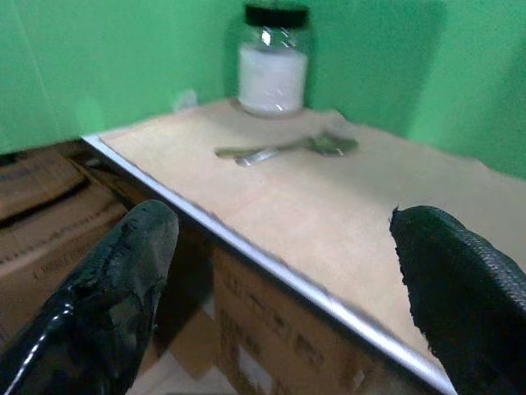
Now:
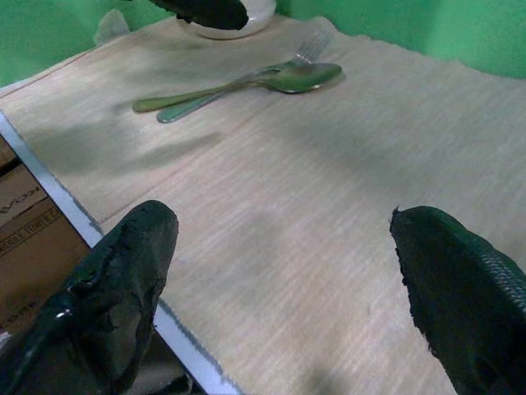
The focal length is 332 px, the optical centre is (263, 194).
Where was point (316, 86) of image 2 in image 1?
[341, 154]
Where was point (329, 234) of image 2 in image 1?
[371, 231]
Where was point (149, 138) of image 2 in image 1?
[234, 173]
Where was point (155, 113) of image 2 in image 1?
[233, 158]
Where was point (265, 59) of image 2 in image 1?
[302, 133]
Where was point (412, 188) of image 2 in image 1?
hidden
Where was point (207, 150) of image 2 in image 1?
[279, 182]
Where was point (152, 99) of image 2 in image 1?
[229, 149]
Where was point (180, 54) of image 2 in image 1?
[239, 124]
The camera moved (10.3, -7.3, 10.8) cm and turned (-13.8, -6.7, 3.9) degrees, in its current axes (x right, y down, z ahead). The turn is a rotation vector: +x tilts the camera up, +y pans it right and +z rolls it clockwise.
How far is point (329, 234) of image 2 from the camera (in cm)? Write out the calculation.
In image 1: (371, 231)
Lens distortion: small
Corrected for the turn = (371, 231) rotated by (13.8, 6.7, -3.9) degrees = (416, 141)
Shift in y = 141 - 234 = -93 px
Pixels from centre = 141 - 194 = -53 px
Depth = (focal length * move down - pixels from centre * move ahead) / shift = (332 * (-7.3) - (-53) * 10.8) / (-93) = (-2423.6 - (-572.4)) / (-93) = -1851.2 / (-93) = 19.9 cm
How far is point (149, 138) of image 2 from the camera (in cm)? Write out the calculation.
In image 1: (234, 173)
Lens distortion: small
Corrected for the turn = (234, 173) rotated by (13.8, 6.7, -3.9) degrees = (268, 91)
Shift in x = 268 - 149 = 119 px
Pixels from centre = 268 - 263 = 5 px
Depth = (focal length * move right - pixels from centre * move ahead) / shift = (332 * 10.3 - 5 * 10.8) / 119 = (3419.6 - 54) / 119 = 3365.6 / 119 = 28.3 cm
